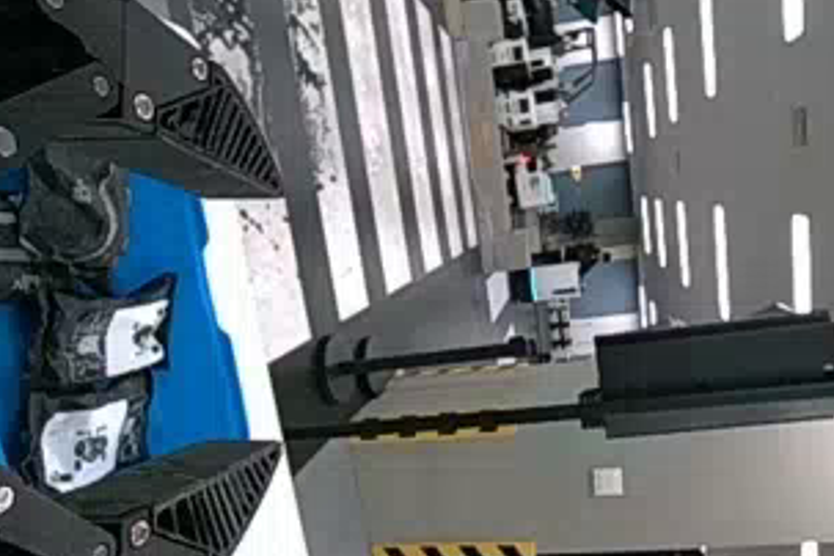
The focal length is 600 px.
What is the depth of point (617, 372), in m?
1.84
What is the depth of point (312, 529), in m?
2.37
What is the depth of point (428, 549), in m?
2.85
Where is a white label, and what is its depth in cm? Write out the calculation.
Position in the image: (81, 433)
Endpoints: (43, 456), (118, 440)
Size in pixels = sqrt((118 - 43)^2 + (456 - 440)^2) = 77 px
Physical size: about 5.2 cm
Depth = focal length * physical size / size in pixels = 600 * 5.2 / 77 = 40.5 cm
